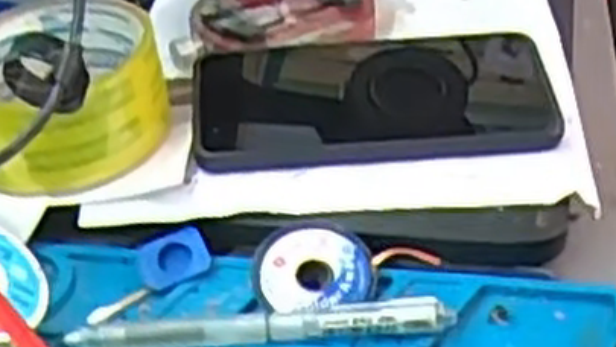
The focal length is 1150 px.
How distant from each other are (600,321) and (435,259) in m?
0.06

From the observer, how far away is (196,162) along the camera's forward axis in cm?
46.2

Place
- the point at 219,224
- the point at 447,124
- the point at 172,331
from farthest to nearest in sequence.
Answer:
1. the point at 447,124
2. the point at 219,224
3. the point at 172,331

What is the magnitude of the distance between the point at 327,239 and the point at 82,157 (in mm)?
101

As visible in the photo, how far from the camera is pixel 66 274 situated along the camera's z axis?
0.45 metres

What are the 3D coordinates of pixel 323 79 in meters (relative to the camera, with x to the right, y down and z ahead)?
(0.009, -0.053, 0.655)

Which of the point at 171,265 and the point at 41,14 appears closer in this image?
the point at 171,265

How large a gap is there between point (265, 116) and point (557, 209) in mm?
262

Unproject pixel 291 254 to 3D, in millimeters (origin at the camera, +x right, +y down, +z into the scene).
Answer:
(-6, 31, 431)

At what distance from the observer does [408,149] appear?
1.525ft

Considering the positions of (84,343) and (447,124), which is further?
(447,124)

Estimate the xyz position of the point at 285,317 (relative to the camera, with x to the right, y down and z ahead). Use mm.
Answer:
(-8, 52, 414)

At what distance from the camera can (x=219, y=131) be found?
0.67 metres

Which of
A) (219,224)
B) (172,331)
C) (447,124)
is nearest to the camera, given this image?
(172,331)

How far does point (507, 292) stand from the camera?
43.3cm

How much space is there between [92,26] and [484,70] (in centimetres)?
21.7

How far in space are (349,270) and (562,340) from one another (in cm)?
8.1

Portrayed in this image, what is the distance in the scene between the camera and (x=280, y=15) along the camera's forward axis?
1.773 ft

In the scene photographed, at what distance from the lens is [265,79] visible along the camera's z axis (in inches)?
25.87

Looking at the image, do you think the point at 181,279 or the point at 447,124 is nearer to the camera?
the point at 181,279

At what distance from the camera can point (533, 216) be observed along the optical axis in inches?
17.22

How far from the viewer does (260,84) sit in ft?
2.16
